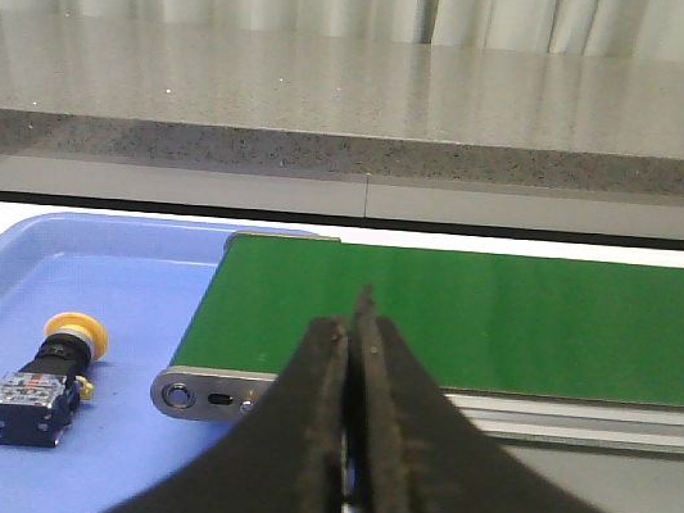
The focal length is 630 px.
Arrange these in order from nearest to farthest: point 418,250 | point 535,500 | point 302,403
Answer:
point 535,500
point 302,403
point 418,250

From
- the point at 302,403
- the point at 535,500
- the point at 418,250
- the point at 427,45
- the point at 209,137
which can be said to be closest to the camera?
the point at 535,500

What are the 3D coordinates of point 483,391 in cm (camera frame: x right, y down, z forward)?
(6.9, 6.6, 31.4)

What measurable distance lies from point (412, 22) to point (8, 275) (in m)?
0.875

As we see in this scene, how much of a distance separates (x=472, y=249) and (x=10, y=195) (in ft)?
1.516

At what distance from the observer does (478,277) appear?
413 millimetres

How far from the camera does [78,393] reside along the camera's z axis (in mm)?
376

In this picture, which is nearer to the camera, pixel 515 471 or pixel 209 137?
pixel 515 471

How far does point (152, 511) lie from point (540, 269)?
0.395 m

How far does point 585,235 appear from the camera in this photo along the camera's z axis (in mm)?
641

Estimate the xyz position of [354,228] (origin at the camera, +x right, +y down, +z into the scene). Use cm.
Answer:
(1.3, -2.8, 63.2)

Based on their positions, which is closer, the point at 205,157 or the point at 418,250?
the point at 418,250

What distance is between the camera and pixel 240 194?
2.081ft

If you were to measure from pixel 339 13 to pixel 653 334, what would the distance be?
0.933 meters

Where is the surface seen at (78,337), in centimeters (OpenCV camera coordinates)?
(-15.9, 4.9, 39.0)

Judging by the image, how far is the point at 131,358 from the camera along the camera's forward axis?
42.4 cm

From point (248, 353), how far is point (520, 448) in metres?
0.165

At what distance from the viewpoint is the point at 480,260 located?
0.431 metres

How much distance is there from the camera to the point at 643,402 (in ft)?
1.013

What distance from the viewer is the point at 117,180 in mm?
628

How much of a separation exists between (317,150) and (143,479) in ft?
1.142

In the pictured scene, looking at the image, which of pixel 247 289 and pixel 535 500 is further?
pixel 247 289

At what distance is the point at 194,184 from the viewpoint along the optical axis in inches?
24.77
